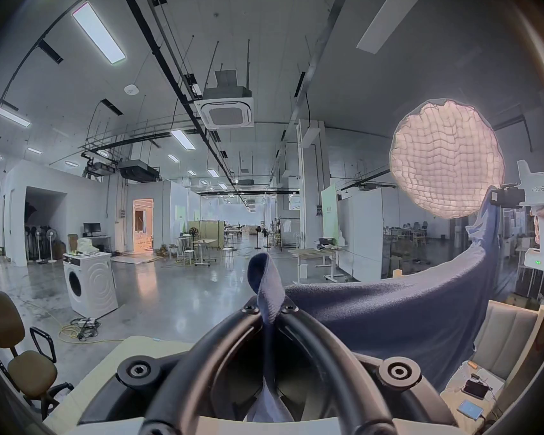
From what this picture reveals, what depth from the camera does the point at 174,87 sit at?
2339mm

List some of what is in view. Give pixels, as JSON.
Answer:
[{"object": "padded headboard", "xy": [508, 346]}, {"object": "cloth", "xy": [393, 317]}, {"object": "washing machine", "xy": [89, 282]}]

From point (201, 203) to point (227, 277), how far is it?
370.5 centimetres

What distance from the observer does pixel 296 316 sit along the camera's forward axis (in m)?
0.079

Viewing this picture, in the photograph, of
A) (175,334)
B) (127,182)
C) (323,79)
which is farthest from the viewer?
(127,182)

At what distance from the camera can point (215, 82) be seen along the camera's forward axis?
4010 millimetres

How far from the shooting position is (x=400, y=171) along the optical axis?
1070mm

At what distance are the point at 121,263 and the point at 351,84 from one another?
8861 mm

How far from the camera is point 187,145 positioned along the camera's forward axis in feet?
14.391

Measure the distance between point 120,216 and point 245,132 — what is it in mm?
6092

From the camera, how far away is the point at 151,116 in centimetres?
454.0

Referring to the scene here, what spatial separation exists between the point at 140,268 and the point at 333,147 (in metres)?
8.200

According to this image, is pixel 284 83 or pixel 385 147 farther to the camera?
pixel 385 147

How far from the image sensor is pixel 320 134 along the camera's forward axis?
6.382 metres

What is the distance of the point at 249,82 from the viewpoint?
13.629 feet

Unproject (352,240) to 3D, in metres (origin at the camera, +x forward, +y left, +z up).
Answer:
(3.706, -1.747, -0.492)

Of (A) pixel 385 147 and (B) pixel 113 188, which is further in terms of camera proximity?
(A) pixel 385 147

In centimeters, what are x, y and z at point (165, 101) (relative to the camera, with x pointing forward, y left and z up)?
(408.8, 314.5, 344.4)
